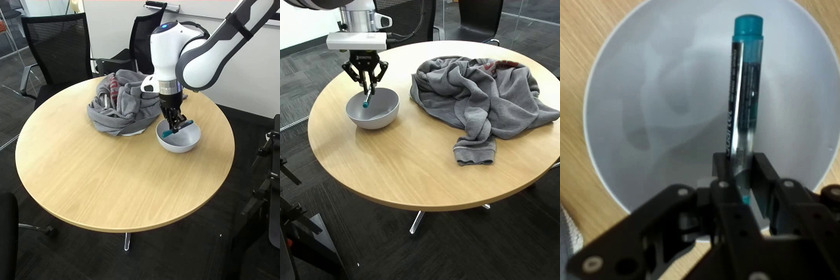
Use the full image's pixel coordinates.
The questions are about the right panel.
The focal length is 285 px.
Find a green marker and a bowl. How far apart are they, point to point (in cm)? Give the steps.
Green marker: pixel (744, 89), depth ≈ 14.3 cm
Bowl: pixel (622, 89), depth ≈ 20.1 cm
Offset in the image plane ≈ 7.5 cm
Depth offset = 20.1 - 14.3 = 5.8 cm
Distance = √(offset in the image plane² + depth offset²) = √(7.5² + 5.8²) = 9.5 cm
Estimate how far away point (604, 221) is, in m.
0.256
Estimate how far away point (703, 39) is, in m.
0.212
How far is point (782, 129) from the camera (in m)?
0.229
